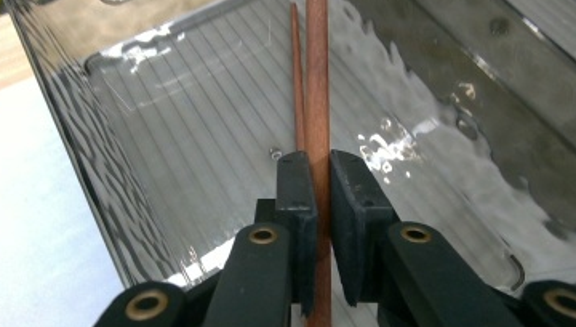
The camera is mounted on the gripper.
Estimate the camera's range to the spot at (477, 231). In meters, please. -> 0.187 m
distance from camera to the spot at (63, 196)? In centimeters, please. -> 19.2 cm
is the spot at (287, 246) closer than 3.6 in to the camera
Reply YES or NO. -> YES
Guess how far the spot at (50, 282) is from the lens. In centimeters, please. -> 17.4 cm
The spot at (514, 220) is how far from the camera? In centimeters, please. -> 19.0 cm
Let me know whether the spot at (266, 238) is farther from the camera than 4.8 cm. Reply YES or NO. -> YES
